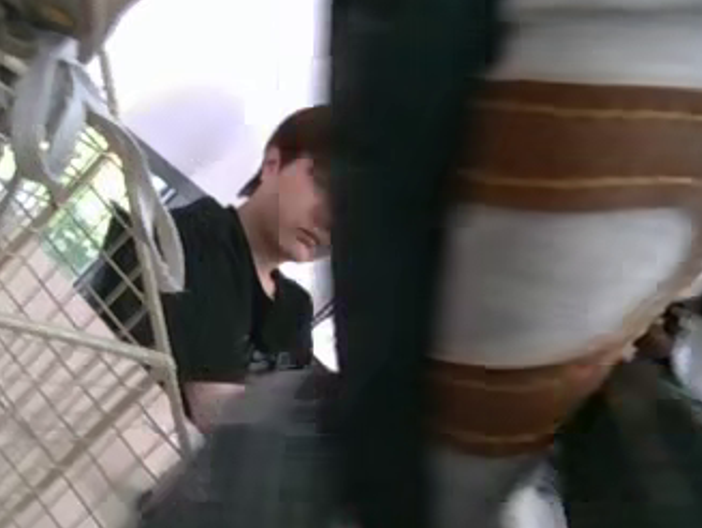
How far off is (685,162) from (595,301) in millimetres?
13

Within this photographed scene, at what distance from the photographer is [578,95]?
2.41 inches

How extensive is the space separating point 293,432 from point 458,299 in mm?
18

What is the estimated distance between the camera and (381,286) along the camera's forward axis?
0.070 meters

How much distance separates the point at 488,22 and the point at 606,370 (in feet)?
0.108

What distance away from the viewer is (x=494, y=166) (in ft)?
0.208

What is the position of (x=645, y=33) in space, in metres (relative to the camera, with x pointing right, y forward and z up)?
(0.021, 0.061, 0.016)

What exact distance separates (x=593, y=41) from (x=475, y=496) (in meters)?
0.045

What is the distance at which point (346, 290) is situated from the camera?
7.0cm

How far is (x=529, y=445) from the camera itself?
80 millimetres

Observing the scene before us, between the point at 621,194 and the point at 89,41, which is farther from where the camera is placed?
the point at 89,41

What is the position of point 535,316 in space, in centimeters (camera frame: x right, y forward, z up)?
(1.5, 6.9, -0.4)

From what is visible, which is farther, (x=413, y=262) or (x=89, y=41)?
(x=89, y=41)

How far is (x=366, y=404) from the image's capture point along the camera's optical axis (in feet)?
0.246

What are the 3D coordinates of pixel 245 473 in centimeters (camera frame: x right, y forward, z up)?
(-0.8, 6.6, -1.6)

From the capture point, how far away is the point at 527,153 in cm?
6.2

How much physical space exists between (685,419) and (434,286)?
2.4 cm

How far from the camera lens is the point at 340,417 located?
7.5 cm

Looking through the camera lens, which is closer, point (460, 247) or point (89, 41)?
point (460, 247)

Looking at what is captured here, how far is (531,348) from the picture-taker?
7.1 cm

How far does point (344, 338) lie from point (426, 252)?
1.0 cm
